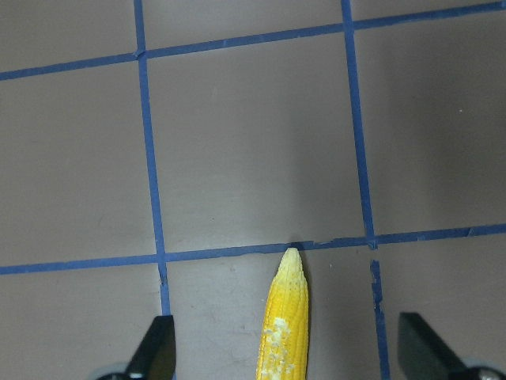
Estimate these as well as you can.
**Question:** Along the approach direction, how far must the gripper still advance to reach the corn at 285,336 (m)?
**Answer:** 0.197 m.

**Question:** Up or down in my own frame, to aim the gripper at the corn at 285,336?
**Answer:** Down.

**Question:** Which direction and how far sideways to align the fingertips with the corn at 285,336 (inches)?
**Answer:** Right: 0.7 in.

